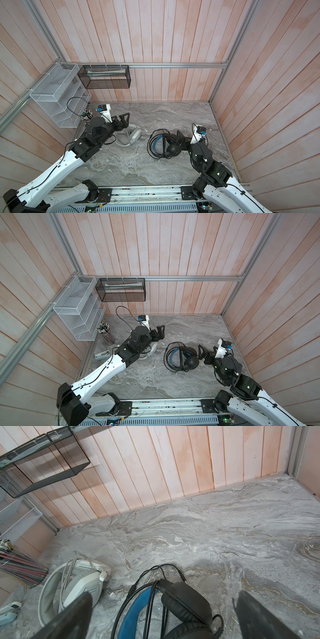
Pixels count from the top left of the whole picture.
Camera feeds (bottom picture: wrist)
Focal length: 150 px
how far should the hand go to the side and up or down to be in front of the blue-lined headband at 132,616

6.7cm left and 26.0cm down

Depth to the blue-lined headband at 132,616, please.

33.9cm

